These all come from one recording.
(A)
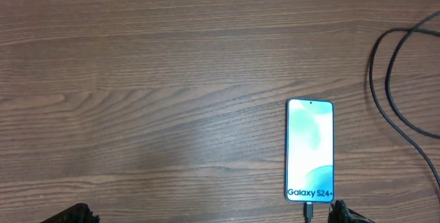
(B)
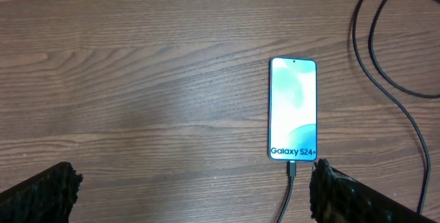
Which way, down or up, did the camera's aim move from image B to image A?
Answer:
Up.
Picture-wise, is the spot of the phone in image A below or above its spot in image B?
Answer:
Below.
